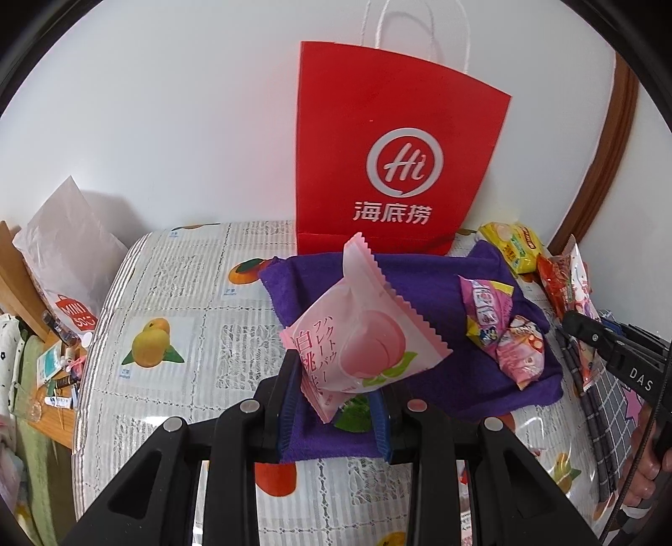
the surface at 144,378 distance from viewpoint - 21.7 cm
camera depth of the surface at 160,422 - 19.2 cm
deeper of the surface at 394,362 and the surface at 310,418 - the surface at 310,418
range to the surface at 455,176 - 25.2 cm
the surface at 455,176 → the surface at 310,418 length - 29.1 cm
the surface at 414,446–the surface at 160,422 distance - 24.9 cm
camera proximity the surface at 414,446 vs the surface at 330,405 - the surface at 414,446
